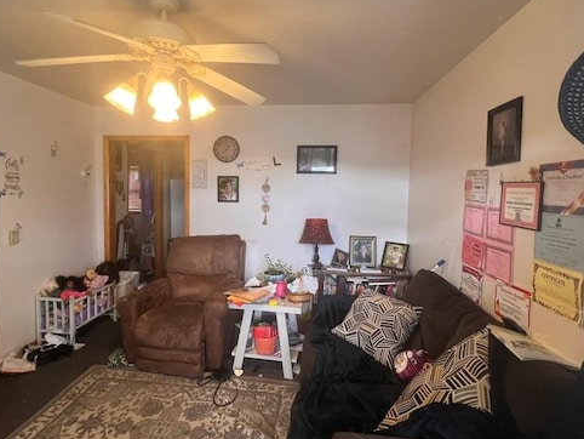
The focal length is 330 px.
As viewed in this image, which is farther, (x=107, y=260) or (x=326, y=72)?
(x=107, y=260)

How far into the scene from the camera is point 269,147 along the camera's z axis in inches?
136

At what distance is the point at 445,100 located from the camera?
2.48 m

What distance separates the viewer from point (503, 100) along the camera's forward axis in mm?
1705

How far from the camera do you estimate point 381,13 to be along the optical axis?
63.0 inches

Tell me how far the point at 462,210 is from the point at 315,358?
4.30 ft

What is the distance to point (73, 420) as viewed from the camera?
2.00 metres

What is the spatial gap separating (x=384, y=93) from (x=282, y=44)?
139 centimetres

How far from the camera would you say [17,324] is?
2704 millimetres

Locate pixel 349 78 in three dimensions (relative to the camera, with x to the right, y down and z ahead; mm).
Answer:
(444, -1100, 2558)

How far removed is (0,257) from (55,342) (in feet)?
2.71

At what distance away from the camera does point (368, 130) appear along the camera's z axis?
11.2ft

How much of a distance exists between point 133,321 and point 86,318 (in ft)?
2.92

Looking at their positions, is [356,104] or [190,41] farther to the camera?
[356,104]

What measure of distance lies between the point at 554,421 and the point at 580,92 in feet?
2.42

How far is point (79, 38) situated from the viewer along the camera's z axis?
6.04 feet

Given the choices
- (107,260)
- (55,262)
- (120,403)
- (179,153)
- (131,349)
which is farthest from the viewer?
(179,153)

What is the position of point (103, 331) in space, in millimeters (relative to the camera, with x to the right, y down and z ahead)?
(-1846, 1090, 3243)

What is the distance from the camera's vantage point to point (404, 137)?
3382 mm

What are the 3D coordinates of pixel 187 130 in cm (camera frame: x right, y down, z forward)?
(-113, -96, 351)

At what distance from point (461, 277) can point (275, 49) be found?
184 cm

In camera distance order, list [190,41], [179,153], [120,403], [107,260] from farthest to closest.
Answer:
[179,153], [107,260], [120,403], [190,41]

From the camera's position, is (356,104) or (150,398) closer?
(150,398)
